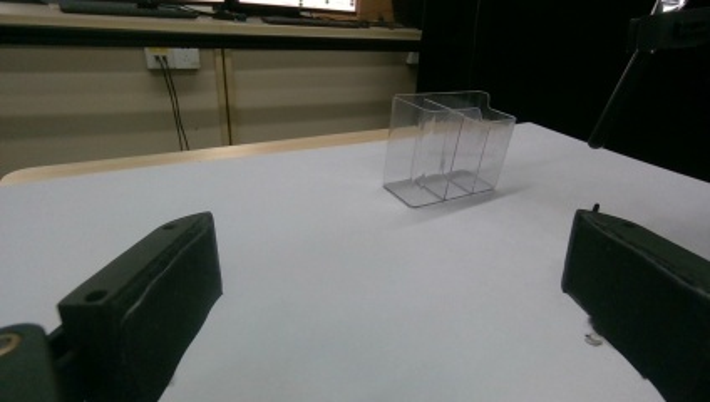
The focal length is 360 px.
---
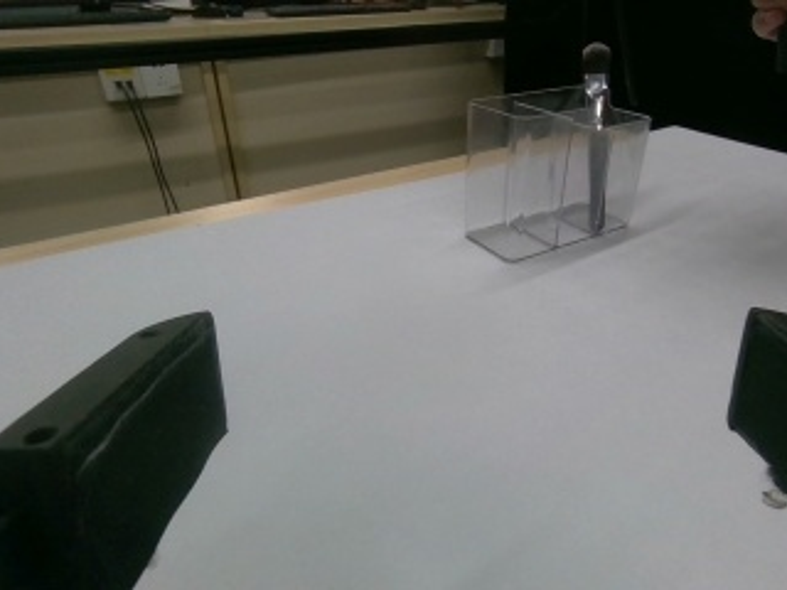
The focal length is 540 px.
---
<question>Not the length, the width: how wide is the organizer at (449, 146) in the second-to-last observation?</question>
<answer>about 5.2 in</answer>
